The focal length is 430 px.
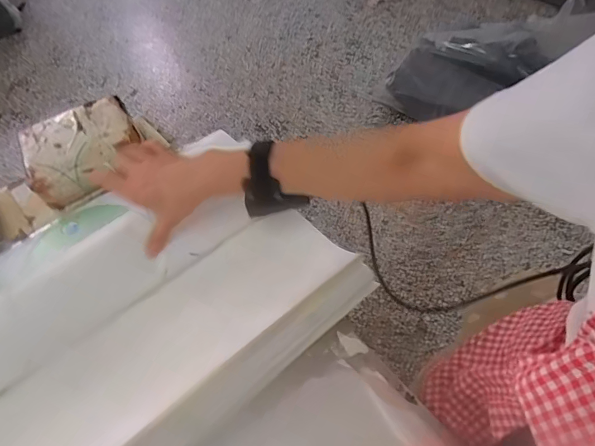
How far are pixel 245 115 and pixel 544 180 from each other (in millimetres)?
1483

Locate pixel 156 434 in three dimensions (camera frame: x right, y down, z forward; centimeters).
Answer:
(-13.7, 20.4, 41.7)

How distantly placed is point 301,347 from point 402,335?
737mm

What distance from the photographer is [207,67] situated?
1.792 m

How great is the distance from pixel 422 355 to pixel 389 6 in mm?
1660

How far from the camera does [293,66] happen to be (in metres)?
1.781

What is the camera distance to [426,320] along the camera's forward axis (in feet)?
3.760

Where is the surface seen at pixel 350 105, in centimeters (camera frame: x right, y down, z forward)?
(20.1, -44.7, 164.2)

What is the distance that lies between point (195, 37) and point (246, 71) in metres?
0.314

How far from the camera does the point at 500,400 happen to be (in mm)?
417

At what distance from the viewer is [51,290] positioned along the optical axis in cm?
45.9

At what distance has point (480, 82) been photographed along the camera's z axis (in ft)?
4.242

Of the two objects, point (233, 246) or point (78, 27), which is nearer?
point (233, 246)

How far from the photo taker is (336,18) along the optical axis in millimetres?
1962

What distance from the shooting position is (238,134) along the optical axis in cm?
159.2

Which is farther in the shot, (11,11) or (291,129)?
(11,11)

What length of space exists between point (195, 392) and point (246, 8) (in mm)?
1948

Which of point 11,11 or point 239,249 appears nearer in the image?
point 239,249

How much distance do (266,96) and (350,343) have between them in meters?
1.392

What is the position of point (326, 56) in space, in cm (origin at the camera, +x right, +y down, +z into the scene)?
(12.0, -69.9, 180.9)

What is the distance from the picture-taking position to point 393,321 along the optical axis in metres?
1.153

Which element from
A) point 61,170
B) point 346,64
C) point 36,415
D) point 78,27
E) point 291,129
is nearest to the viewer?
point 36,415

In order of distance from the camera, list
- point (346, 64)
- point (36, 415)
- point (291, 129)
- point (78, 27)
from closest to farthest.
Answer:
point (36, 415), point (291, 129), point (346, 64), point (78, 27)
